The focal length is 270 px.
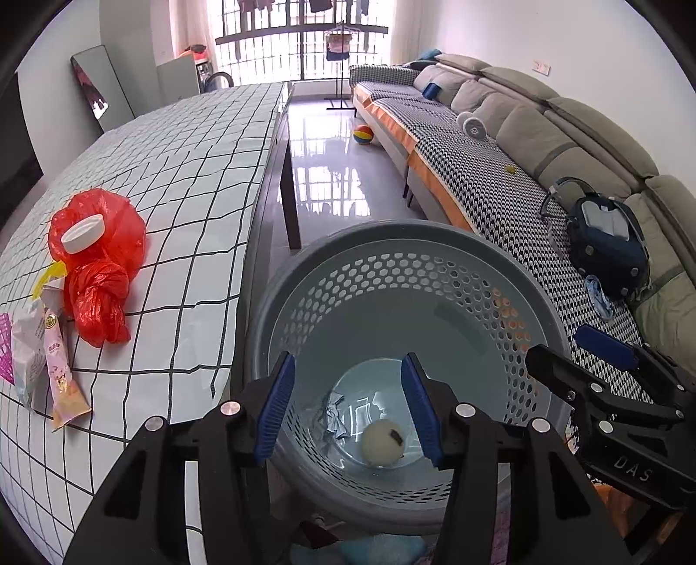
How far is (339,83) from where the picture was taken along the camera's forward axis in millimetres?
2748

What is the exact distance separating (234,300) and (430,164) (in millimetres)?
1023

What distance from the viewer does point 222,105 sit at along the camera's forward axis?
0.47 metres

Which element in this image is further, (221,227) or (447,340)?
(447,340)

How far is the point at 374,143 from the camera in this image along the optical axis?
1973mm

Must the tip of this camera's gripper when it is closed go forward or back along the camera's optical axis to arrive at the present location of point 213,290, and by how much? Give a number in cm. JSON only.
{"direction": "forward", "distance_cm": 3.1}

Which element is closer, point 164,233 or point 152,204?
point 164,233

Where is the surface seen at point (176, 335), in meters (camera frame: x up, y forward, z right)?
(-0.028, 0.142, -0.108)

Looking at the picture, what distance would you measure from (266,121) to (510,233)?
0.67 meters

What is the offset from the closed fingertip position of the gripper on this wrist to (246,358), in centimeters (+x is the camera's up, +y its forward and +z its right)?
(-1.0, 3.4, -6.8)

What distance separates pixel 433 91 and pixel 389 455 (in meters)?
2.32

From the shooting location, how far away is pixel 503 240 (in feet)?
2.12

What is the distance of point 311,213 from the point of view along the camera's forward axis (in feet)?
4.53

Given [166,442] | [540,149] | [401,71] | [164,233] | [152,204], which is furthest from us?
[401,71]

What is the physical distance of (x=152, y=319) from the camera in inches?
5.82

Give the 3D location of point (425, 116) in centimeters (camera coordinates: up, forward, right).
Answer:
(102.2, 127.5, 45.3)

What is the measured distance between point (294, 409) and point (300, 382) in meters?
0.05

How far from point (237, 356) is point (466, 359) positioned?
270 millimetres

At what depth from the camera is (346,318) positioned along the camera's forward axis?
31.4 centimetres

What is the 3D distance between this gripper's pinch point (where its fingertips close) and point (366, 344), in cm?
24.2

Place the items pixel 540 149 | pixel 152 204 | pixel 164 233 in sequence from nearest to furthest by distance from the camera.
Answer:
pixel 164 233 → pixel 152 204 → pixel 540 149

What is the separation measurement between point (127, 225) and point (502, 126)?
160.4 centimetres

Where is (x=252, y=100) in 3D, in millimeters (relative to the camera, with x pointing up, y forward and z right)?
(455, 486, -230)

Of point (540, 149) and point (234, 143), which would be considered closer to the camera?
point (234, 143)

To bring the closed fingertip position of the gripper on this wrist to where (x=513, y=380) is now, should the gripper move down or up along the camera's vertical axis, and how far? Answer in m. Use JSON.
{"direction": "down", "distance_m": 0.057}

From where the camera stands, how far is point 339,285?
0.28 m

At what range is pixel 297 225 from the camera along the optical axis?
1106mm
